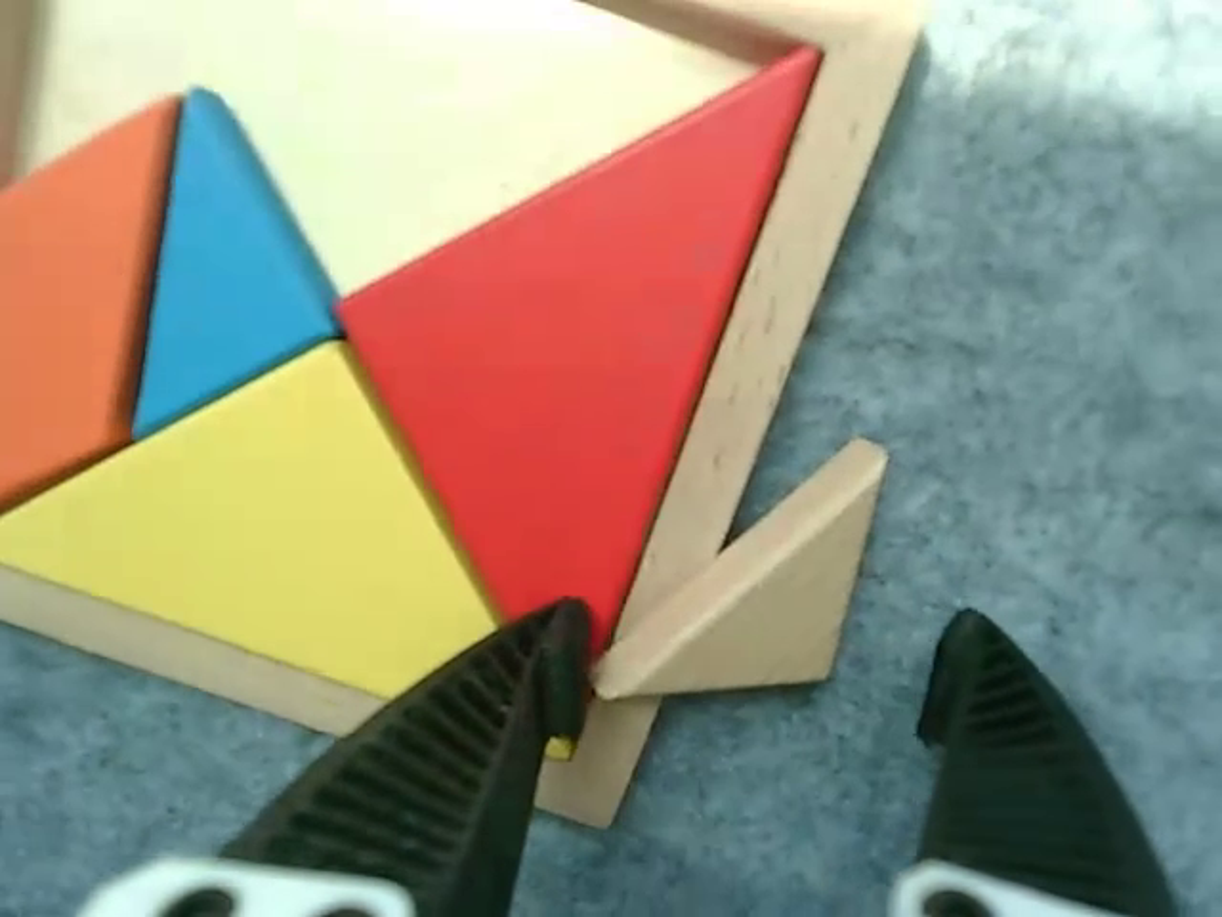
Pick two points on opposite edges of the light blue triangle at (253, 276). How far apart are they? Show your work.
Real size ≈ 2.3 cm
Endpoints: (157, 262), (332, 289)
Size in pixels = √((332 − 157)² + (289 − 262)²) = 177 px
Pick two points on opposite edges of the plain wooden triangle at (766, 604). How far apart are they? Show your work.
Real size ≈ 2.4 cm
Endpoints: (722, 550), (825, 675)
Size in pixels = √((825 − 722)² + (675 − 550)²) = 162 px
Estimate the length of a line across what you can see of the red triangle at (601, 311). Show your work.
Real size ≈ 3.8 cm
Endpoints: (434, 250), (712, 352)
Size in pixels = √((712 − 434)² + (352 − 250)²) = 296 px
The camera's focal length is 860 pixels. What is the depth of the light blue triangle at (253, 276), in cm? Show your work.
Depth = focal length × real size ÷ size in pixels = 860 × 2.3 ÷ 177 = 11.2 cm
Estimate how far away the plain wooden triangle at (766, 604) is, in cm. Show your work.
Depth = focal length × real size ÷ size in pixels = 860 × 2.4 ÷ 162 = 12.7 cm
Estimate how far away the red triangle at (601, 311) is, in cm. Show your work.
Depth = focal length × real size ÷ size in pixels = 860 × 3.8 ÷ 296 = 11.0 cm
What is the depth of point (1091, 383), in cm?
11.5
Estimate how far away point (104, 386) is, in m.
0.119
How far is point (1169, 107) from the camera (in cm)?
10.6
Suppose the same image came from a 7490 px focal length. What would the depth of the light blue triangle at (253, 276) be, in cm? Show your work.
Depth = focal length × real size ÷ size in pixels = 7490 × 2.3 ÷ 177 = 97.3 cm
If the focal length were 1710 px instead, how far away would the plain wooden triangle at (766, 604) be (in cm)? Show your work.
Depth = focal length × real size ÷ size in pixels = 1710 × 2.4 ÷ 162 = 25.3 cm
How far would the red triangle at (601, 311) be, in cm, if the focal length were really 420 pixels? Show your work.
Depth = focal length × real size ÷ size in pixels = 420 × 3.8 ÷ 296 = 5.4 cm
